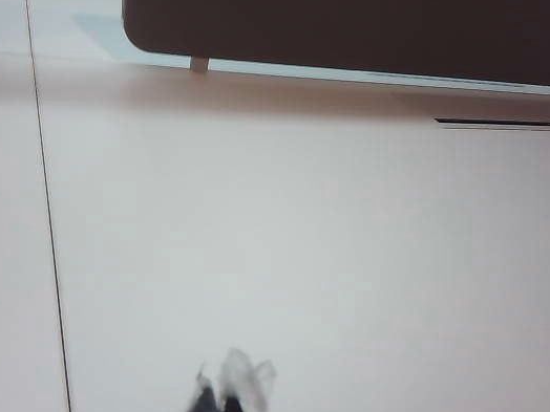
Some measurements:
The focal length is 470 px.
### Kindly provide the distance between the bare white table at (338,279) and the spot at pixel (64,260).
Looks like 19.2 centimeters.

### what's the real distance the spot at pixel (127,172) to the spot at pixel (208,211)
Approximately 8.1 centimeters.

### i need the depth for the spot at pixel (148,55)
The depth is 64.5 centimeters.

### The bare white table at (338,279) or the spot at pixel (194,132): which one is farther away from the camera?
The spot at pixel (194,132) is farther.

